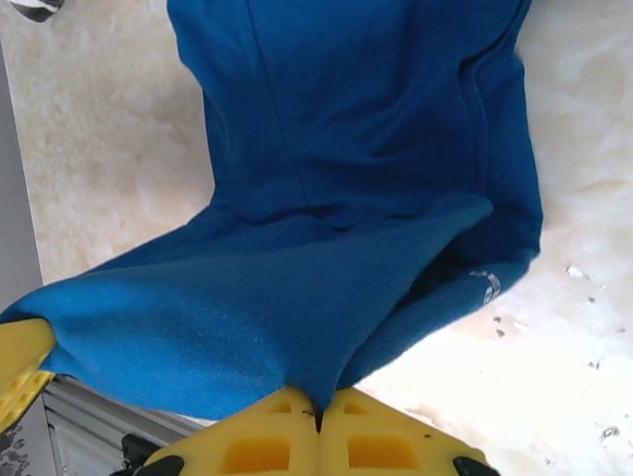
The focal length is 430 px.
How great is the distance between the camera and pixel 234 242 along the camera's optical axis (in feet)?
0.992

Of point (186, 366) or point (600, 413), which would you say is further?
point (600, 413)

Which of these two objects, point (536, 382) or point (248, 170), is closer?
point (536, 382)

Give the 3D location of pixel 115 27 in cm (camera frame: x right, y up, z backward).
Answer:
(-18.7, 19.5, -39.9)

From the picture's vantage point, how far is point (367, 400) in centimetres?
8.3

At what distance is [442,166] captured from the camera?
0.802ft

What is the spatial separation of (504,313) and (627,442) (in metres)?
0.092

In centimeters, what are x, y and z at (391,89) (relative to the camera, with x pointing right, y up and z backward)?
(4.4, 8.8, -25.6)

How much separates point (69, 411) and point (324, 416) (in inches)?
26.44

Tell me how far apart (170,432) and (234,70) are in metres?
0.398

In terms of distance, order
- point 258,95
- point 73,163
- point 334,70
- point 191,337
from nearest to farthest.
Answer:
point 191,337
point 334,70
point 258,95
point 73,163

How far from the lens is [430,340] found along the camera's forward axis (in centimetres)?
28.1

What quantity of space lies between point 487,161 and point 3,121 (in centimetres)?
63.3

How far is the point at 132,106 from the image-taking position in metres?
0.405

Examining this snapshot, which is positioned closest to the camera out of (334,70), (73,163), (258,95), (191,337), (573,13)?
(191,337)

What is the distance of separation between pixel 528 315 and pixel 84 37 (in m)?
0.467

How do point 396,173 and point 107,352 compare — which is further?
point 396,173

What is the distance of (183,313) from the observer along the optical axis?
150 millimetres

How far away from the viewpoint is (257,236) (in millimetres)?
300

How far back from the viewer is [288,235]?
0.289m

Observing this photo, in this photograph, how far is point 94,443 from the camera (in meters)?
0.575

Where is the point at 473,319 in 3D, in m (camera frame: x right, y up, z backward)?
(0.097, -0.051, -0.263)

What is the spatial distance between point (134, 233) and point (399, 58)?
318 mm
